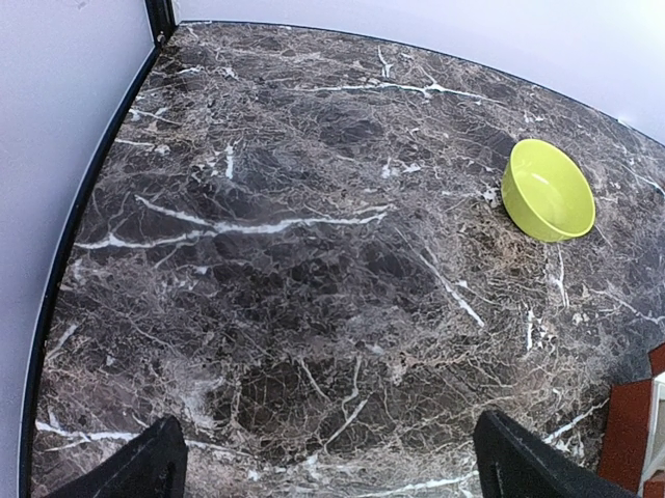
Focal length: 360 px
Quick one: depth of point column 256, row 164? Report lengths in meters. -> 0.320m, roughly.
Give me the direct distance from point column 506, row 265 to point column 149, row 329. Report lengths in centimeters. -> Just about 32.0cm.
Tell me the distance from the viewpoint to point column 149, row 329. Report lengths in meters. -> Somewhere near 0.249m.
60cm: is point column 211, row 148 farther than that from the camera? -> nope
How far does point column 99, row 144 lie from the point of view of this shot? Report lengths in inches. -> Depth: 13.7in.
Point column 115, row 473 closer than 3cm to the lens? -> nope
